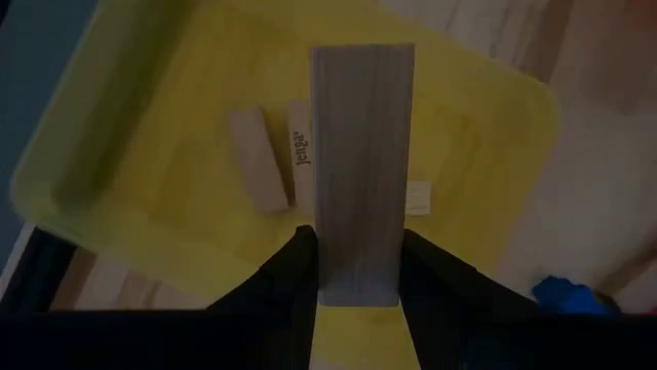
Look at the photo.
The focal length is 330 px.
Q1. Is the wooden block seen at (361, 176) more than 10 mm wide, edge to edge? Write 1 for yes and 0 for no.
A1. 1

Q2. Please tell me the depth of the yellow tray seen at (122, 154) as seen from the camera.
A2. roughly 237 mm

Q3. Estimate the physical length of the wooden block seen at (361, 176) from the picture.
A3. roughly 72 mm

